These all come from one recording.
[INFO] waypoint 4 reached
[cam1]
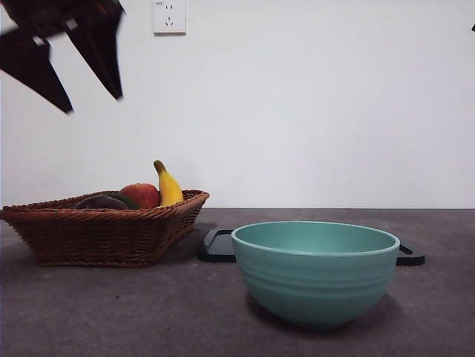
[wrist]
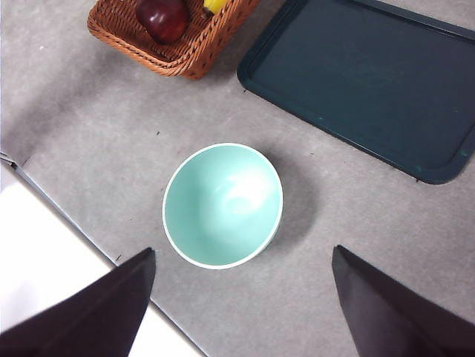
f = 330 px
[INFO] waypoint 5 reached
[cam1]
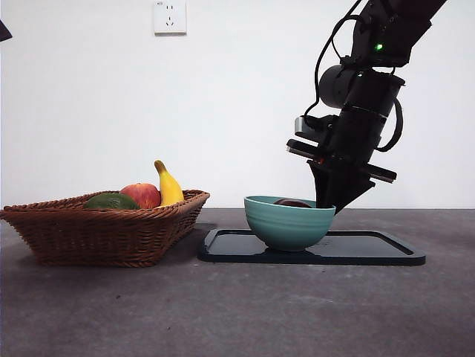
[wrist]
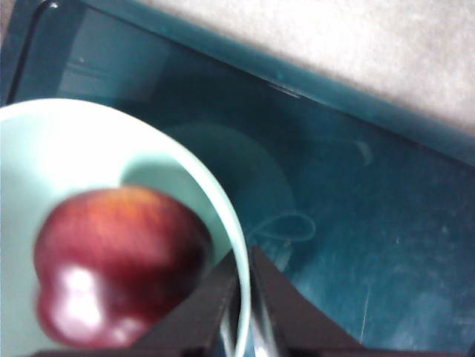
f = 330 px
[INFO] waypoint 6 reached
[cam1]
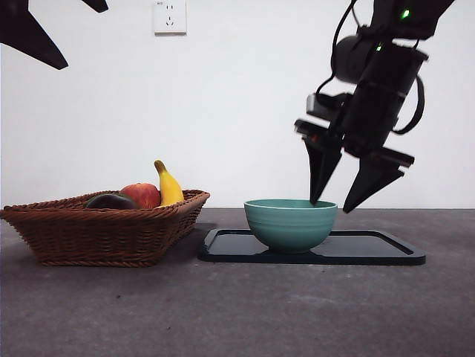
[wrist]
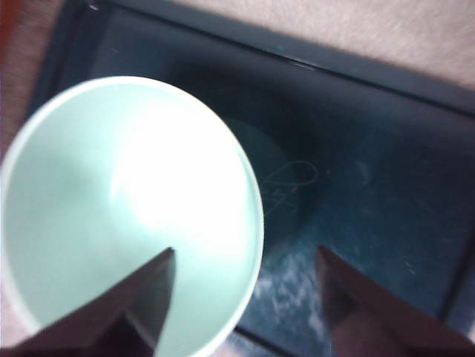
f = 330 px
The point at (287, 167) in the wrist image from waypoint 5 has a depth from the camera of 145 millimetres.
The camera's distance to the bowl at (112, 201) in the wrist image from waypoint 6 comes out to 191 millimetres.
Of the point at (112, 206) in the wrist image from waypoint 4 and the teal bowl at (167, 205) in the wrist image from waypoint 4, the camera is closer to the teal bowl at (167, 205) in the wrist image from waypoint 4.
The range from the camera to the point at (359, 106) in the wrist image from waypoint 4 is 357 millimetres.
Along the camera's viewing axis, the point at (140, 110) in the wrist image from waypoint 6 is 164 millimetres out.
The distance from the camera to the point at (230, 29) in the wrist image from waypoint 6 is 181 millimetres.
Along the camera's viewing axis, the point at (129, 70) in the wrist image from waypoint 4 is 481 millimetres out.
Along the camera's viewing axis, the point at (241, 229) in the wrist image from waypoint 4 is 356 millimetres out.
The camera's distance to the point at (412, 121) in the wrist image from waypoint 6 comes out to 160 millimetres.
